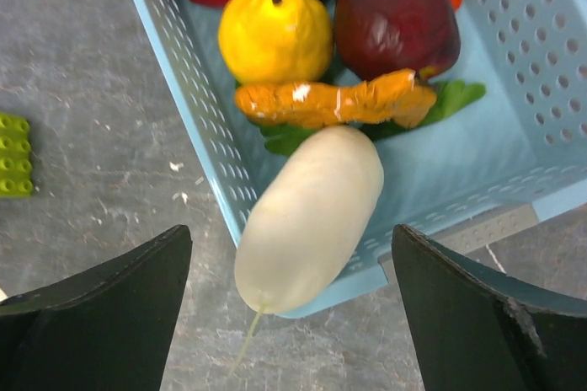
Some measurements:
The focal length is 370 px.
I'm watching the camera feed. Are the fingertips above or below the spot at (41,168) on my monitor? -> The fingertips appear below the spot at (41,168) in the image.
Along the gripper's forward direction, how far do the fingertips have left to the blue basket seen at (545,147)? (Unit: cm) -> The blue basket is 9 cm ahead.
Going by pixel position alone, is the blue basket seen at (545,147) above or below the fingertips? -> In the image, the blue basket seen at (545,147) is above the fingertips.
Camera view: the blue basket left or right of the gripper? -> My answer: right.
